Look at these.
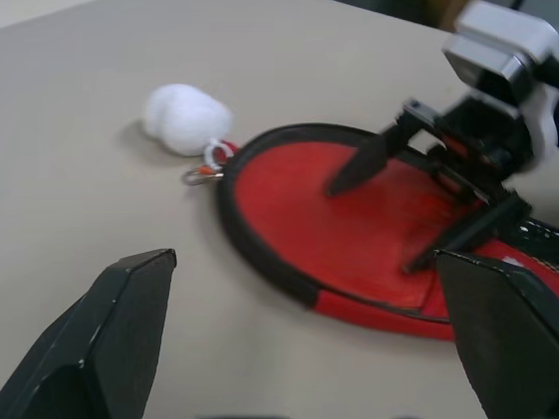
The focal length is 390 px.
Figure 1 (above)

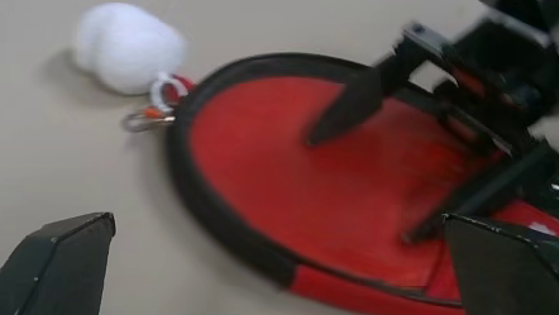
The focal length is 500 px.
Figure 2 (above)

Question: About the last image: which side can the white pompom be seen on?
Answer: left

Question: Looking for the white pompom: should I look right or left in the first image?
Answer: left

